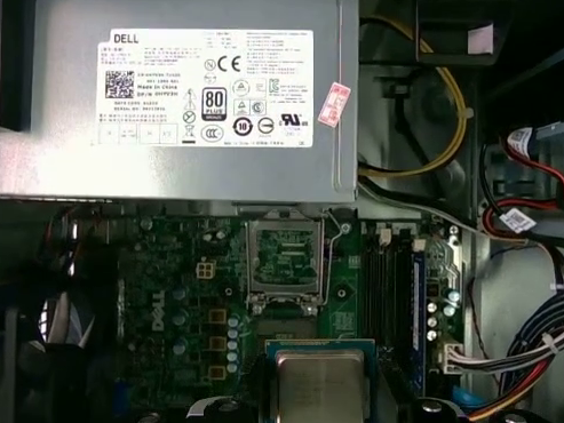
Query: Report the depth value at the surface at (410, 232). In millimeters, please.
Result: 283 mm
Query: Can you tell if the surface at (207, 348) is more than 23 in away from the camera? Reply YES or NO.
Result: NO
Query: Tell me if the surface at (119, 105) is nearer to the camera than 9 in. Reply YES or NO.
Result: YES
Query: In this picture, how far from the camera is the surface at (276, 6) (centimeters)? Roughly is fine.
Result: 16 cm
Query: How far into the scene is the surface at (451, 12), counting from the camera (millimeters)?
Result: 162 mm
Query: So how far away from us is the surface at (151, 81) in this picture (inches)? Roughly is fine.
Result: 6 in
